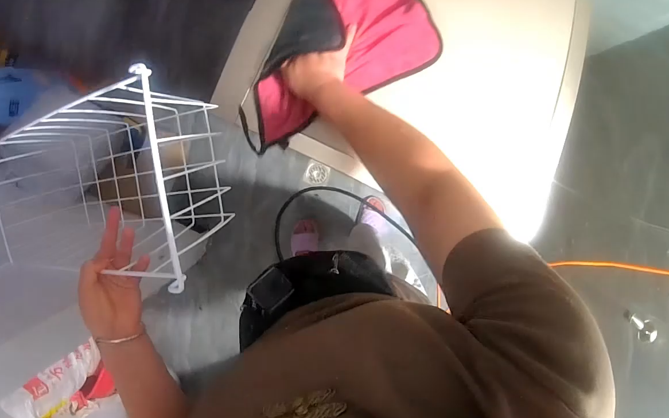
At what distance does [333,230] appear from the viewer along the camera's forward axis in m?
1.43

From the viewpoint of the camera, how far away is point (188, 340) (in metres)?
1.55

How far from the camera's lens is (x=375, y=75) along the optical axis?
1.738 feet

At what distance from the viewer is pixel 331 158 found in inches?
21.47

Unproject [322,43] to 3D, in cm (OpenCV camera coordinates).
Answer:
(-0.9, -25.1, 49.7)

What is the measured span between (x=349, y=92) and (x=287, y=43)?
0.15 m

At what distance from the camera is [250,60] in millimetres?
527

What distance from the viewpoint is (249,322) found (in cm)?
45.4

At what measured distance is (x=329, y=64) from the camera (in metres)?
0.49

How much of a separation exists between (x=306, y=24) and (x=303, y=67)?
85mm

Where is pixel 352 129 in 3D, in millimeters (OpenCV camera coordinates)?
(24, -98, 435)

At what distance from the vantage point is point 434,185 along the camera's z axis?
36.0 centimetres

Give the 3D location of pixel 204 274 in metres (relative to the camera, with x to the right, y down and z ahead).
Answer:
(-0.559, 0.290, 1.449)

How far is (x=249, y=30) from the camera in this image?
1.701ft
